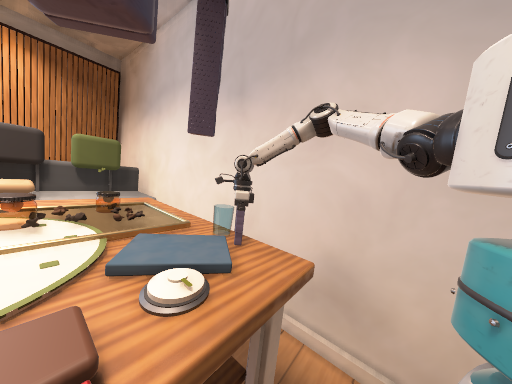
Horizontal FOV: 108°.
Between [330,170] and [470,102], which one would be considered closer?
[470,102]

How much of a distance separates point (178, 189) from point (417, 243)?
205.5 cm

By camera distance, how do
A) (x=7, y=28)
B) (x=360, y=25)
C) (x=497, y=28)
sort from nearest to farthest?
(x=497, y=28) < (x=360, y=25) < (x=7, y=28)

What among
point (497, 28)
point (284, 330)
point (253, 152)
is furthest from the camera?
point (284, 330)

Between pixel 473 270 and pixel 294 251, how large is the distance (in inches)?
41.35

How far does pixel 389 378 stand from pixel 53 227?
1532mm

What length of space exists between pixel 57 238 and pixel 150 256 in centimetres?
29.7

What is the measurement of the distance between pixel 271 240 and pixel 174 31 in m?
2.55

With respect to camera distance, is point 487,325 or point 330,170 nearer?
point 487,325

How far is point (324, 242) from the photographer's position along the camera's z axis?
1.09 m

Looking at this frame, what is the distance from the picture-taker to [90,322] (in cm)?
27.3

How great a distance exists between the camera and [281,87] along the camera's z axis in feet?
4.16

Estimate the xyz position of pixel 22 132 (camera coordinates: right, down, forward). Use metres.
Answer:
(-2.295, -0.585, 1.830)

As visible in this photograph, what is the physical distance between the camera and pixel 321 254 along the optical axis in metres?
1.10

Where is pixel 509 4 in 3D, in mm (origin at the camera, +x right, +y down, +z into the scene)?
(921, -682, 676)

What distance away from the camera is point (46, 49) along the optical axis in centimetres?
248.0

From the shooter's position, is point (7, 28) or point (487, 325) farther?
point (7, 28)

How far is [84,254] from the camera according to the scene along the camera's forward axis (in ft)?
1.42

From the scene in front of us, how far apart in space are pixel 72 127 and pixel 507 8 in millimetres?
4227

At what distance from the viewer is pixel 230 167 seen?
1.58 metres

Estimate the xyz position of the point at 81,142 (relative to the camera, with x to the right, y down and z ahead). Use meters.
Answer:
(-2.018, -0.572, 2.152)

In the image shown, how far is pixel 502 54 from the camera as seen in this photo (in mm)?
190

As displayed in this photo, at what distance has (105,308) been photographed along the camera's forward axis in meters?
0.30
